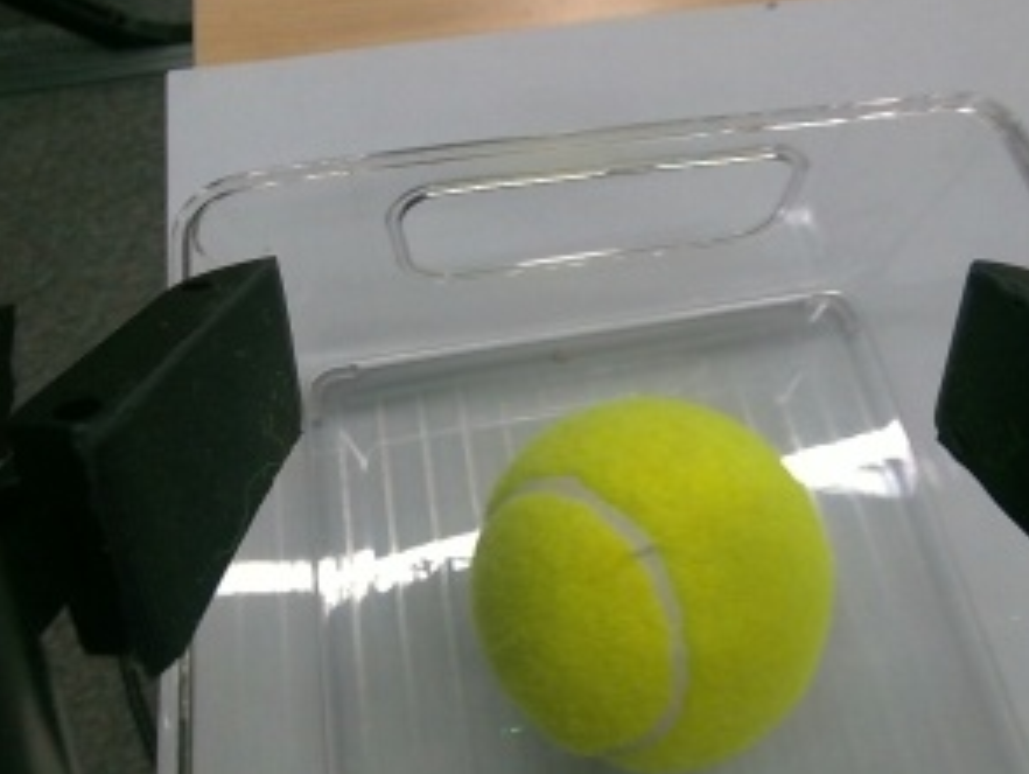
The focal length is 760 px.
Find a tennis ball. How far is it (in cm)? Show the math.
Location: (649, 558)
Edge pixels: (484, 528), (823, 641)
Apparent span = √((823 - 484)² + (641 - 528)²) = 357 px
True span ≈ 5.8 cm
Depth = focal length × true span / apparent span = 760 × 5.8 / 357 = 12.3 cm
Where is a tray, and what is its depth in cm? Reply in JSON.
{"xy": [708, 260], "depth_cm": 21.6}
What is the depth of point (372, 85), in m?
0.244
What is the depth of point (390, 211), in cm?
14.8
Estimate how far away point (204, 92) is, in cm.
23.9
